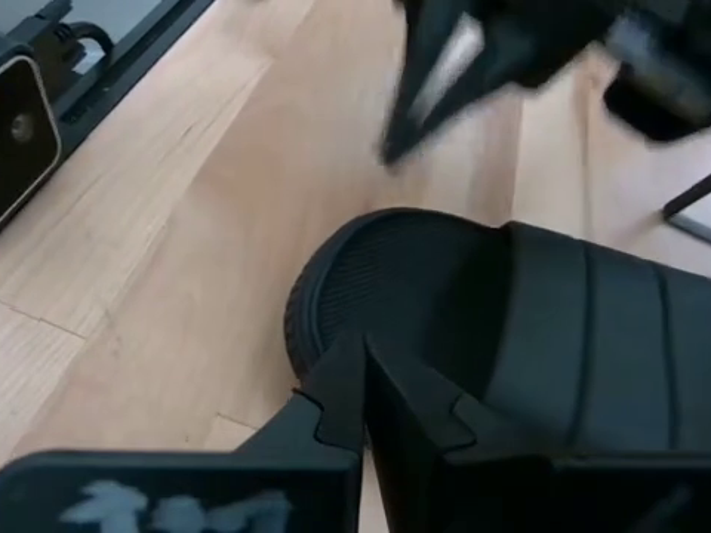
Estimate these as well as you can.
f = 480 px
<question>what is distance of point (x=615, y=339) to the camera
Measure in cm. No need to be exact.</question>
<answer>14 centimeters or so.</answer>
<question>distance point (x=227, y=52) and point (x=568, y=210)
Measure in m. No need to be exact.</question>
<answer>roughly 0.19 meters</answer>
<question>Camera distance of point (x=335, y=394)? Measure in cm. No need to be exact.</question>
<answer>The depth is 7 centimeters.</answer>
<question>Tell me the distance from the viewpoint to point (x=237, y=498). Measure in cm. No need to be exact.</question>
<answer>It's roughly 3 centimeters from the lens.</answer>
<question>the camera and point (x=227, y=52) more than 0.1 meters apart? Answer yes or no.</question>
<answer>yes</answer>
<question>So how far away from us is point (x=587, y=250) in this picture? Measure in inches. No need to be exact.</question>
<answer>6 inches.</answer>
